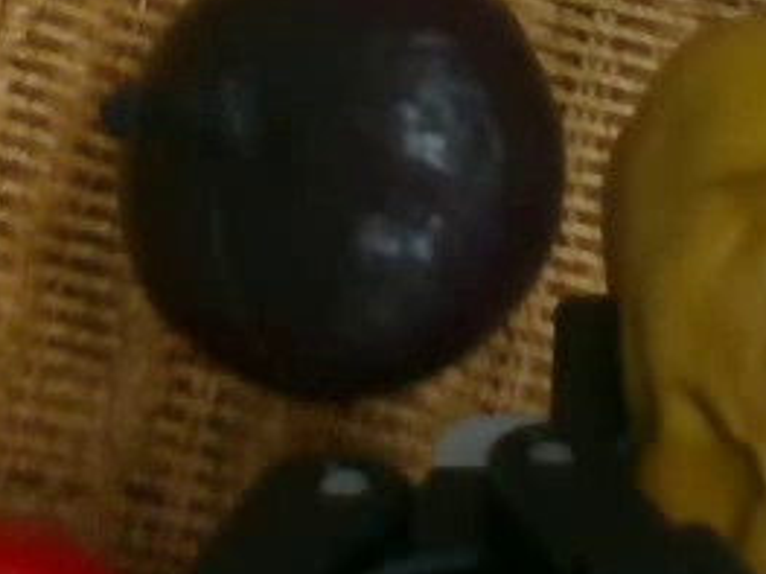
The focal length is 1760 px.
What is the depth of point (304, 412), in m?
0.347
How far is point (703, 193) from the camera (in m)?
0.157
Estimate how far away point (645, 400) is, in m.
0.154
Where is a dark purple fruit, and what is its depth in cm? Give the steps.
Pixel: (339, 126)
Endpoints: (126, 222), (556, 114)
Apparent size = √((556 − 126)² + (222 − 114)²) = 443 px
Physical size ≈ 7.6 cm
Distance from the camera = focal length × physical size / apparent size = 1760 × 7.6 / 443 = 30.2 cm
